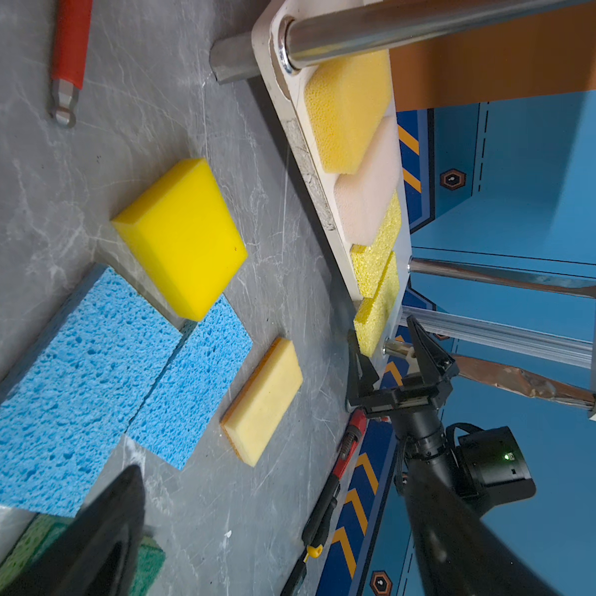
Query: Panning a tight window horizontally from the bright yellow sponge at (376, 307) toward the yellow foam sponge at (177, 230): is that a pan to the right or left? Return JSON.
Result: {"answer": "left"}
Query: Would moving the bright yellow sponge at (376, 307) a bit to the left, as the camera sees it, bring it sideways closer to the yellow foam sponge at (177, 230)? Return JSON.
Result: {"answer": "yes"}
